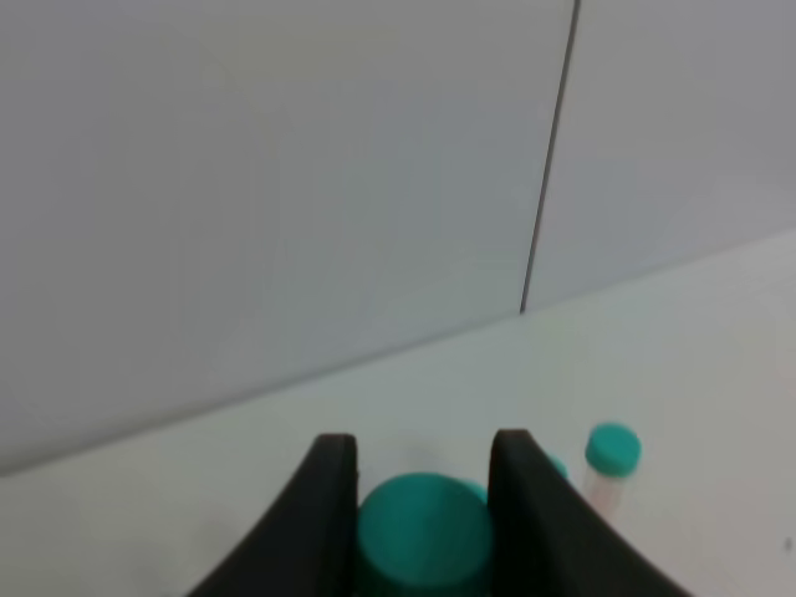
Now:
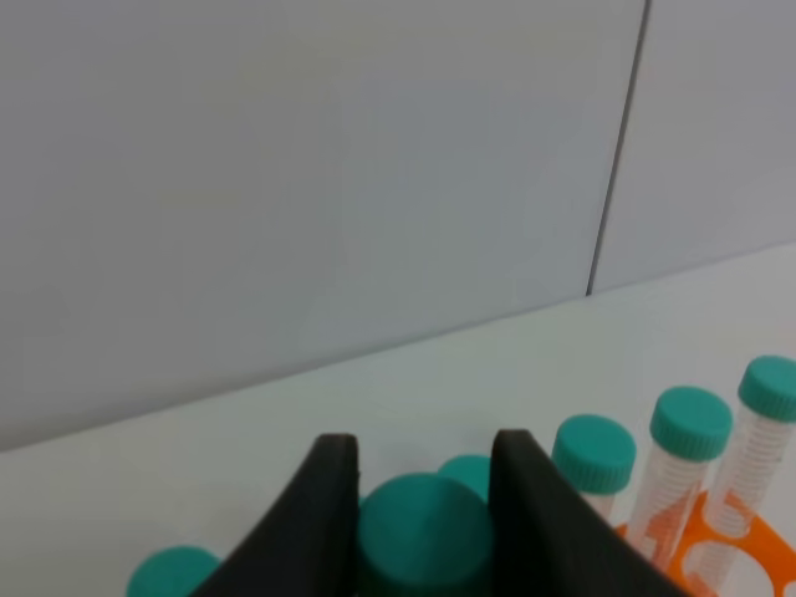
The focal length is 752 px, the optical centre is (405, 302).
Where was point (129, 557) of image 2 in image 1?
[128, 558]
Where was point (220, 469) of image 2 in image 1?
[200, 480]
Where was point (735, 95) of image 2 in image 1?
[649, 142]
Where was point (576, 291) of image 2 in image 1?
[511, 308]
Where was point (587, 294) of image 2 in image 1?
[521, 311]
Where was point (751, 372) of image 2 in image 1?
[592, 438]
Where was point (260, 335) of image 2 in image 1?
[232, 363]
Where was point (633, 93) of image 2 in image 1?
[553, 151]
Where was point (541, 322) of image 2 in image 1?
[478, 338]
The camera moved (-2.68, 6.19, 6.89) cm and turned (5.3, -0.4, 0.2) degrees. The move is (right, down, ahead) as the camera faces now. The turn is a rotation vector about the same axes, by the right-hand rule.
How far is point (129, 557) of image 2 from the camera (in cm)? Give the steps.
In image 1: (128, 558)
Lens distortion: small
Without the rotation = (128, 558) rotated by (-5.3, 0.4, -0.2) degrees = (125, 639)
Parallax in y = 639 - 557 = 82 px
Pixels from centre = 639 - 302 = 337 px
Depth = (focal length · move down - pixels from centre · move ahead) / parallax = (752 · 6.19 - 337 · 6.89) / 82 = (4654.88 - 2321.93) / 82 = 2332.95 / 82 = 28.5 cm
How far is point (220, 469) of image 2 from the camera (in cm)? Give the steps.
In image 1: (200, 480)
Lens distortion: small
Without the rotation = (200, 480) rotated by (-5.3, 0.4, -0.2) degrees = (201, 556)
Parallax in y = 556 - 469 = 87 px
Pixels from centre = 556 - 302 = 254 px
Depth = (focal length · move down - pixels from centre · move ahead) / parallax = (752 · 6.19 - 254 · 6.89) / 87 = (4654.88 - 1750.06) / 87 = 2904.82 / 87 = 33.4 cm
